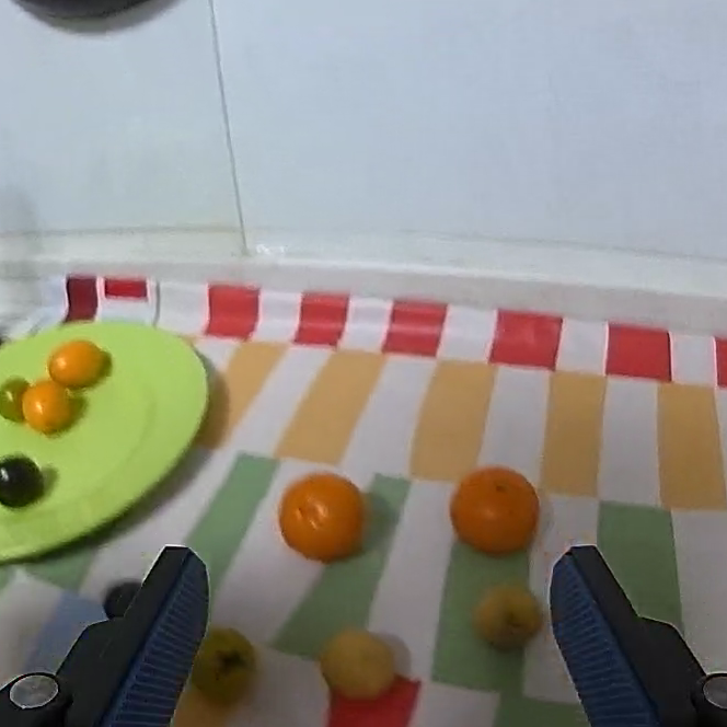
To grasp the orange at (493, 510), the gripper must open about 4 centimetres.
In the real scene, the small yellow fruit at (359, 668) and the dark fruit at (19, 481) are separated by 21 centimetres, point to point.
